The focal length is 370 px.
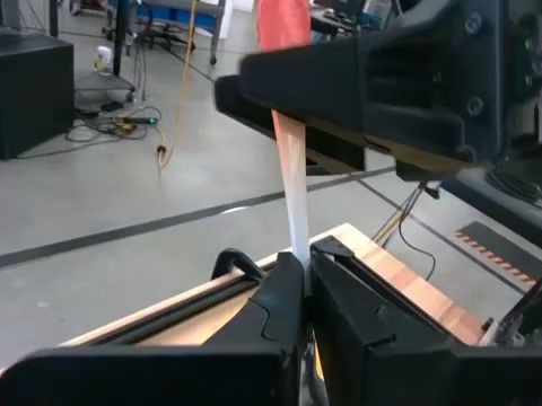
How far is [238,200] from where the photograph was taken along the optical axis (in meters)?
2.365

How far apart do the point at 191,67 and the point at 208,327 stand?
4.721 m

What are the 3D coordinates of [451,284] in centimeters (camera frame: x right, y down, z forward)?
(106.9, 48.7, 215.0)

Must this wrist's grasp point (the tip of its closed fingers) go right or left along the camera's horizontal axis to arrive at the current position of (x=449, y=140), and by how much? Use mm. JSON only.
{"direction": "right", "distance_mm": 45}

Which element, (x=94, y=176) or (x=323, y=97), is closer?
(x=323, y=97)

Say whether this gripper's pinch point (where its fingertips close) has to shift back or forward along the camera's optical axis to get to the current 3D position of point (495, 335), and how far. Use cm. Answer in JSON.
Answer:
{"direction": "forward", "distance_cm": 47.7}

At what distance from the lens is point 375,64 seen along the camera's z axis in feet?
0.360

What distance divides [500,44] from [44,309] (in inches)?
62.95

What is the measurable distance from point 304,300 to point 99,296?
1.586 meters

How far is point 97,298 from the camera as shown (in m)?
1.448

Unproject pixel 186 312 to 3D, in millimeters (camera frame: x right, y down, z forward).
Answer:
(-109, 143, 474)

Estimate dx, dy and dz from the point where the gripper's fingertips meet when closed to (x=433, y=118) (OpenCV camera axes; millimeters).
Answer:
(40, -46, 4)

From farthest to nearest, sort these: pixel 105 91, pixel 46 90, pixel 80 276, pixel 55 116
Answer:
pixel 105 91
pixel 55 116
pixel 46 90
pixel 80 276

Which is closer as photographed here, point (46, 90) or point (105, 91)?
point (46, 90)

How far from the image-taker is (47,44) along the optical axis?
212.3cm

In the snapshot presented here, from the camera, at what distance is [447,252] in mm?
2471

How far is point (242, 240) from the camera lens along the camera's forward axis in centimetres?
201.5

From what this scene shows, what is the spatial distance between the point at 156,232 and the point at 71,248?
0.396 meters

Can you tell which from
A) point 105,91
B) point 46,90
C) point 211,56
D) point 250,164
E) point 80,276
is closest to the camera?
point 80,276

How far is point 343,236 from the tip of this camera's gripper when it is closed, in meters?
0.643

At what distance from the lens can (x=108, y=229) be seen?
5.942 feet

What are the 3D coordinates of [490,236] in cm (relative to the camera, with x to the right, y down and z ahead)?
(173.1, 26.3, 285.2)

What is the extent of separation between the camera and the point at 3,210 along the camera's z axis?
1.726 m

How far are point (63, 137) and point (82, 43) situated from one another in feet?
6.248

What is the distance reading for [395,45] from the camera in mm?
110

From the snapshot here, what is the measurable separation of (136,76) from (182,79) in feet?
2.197

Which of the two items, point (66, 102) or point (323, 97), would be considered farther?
point (66, 102)
